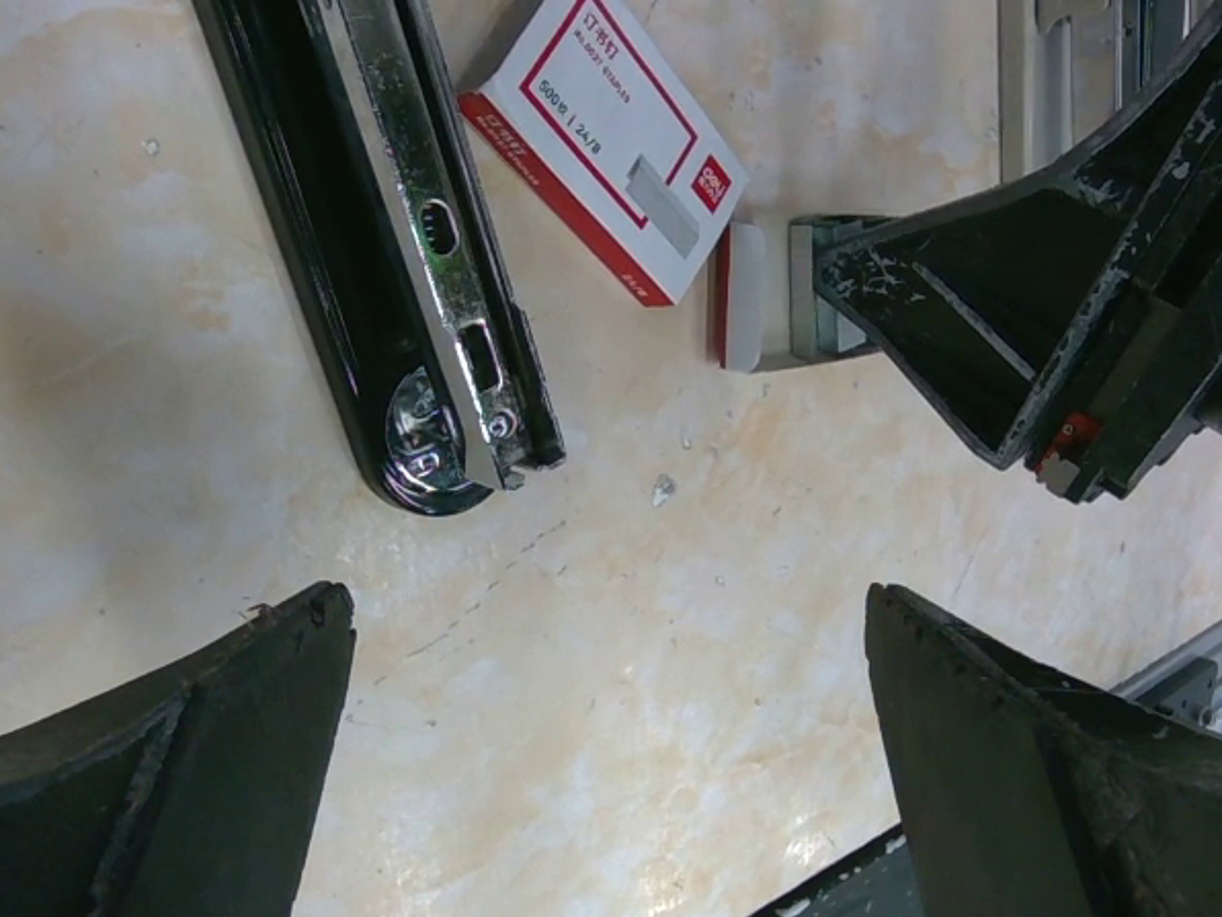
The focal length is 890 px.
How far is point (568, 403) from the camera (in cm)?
21.3
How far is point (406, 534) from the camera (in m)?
0.194
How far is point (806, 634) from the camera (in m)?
0.293
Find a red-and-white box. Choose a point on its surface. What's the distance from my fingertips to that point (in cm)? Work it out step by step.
Where the fingertips would meet: pixel (607, 607), depth ≈ 14.9 cm
Red-and-white box: pixel (577, 103), depth ≈ 18.0 cm
Ahead = object depth - fingertip depth = 18.0 - 14.9 = 3.1 cm
Right of the fingertips ≈ -0.6 cm
Down from the fingertips ≈ -9.9 cm
Total distance = √(ahead² + right² + down²) = √(3.1² + (-0.6)² + (-9.9)²) = 10.4 cm
